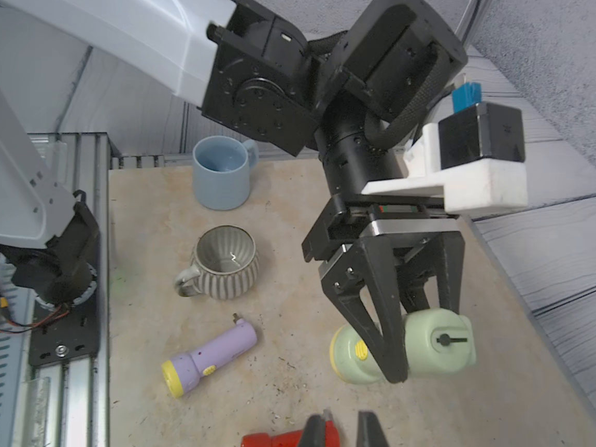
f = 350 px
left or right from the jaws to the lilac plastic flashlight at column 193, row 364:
Left
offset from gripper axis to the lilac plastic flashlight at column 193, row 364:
Left: 0.194 metres, down: 0.258 metres
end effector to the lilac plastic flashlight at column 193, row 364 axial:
0.254 metres
